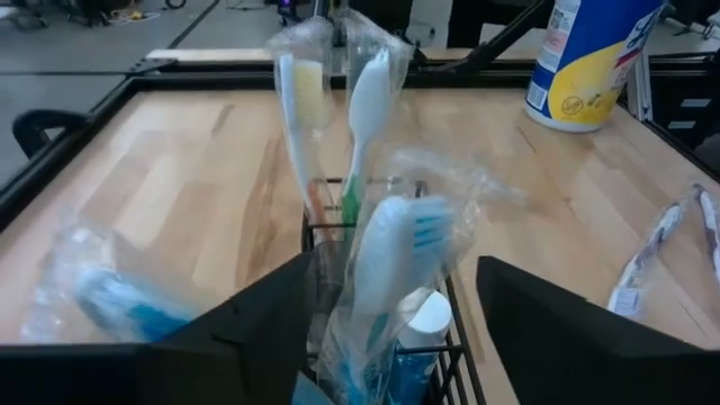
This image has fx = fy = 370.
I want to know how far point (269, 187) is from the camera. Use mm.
439 millimetres
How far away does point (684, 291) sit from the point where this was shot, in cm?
33.1 centimetres
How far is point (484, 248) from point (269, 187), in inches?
10.0 inches
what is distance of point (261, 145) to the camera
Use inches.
20.3 inches
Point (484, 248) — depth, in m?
0.373 metres
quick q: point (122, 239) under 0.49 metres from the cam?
yep
